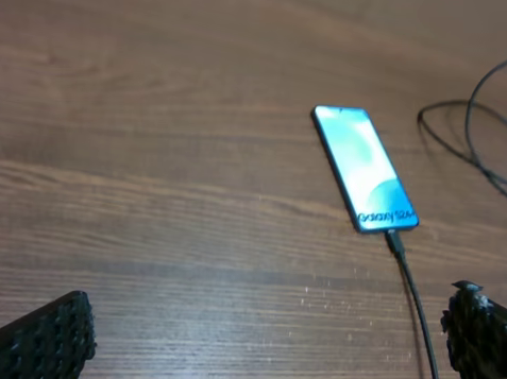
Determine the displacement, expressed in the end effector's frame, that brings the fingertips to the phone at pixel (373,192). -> Right by 11.5 cm; down by 8.5 cm; forward by 24.2 cm.
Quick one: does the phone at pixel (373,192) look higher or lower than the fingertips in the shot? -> Higher.
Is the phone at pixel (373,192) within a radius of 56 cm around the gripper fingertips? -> Yes.
